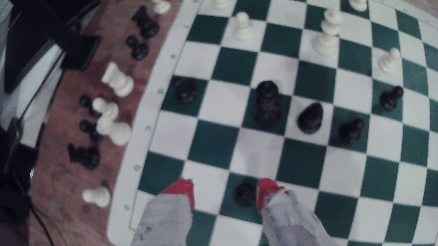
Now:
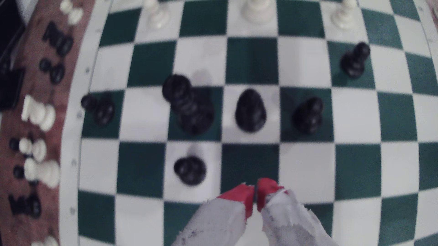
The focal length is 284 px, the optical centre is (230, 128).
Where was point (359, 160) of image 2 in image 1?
[380, 172]
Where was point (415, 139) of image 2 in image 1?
[425, 165]
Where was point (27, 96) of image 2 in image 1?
[112, 63]
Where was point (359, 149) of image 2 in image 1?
[381, 164]
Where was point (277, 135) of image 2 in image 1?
[326, 140]
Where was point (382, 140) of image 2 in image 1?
[401, 160]
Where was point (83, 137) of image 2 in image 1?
[162, 109]
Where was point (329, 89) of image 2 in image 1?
[369, 115]
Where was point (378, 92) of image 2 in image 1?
[404, 124]
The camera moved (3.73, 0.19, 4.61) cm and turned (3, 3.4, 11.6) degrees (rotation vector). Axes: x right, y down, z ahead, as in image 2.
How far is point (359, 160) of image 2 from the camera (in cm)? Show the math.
Match in image 1: (380, 172)
Lens distortion: too large to triangulate
Depth by eye ≈ 16.8 cm
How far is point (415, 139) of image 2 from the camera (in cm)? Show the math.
Match in image 1: (425, 165)
Lens distortion: too large to triangulate
Depth by eye ≈ 16.7 cm
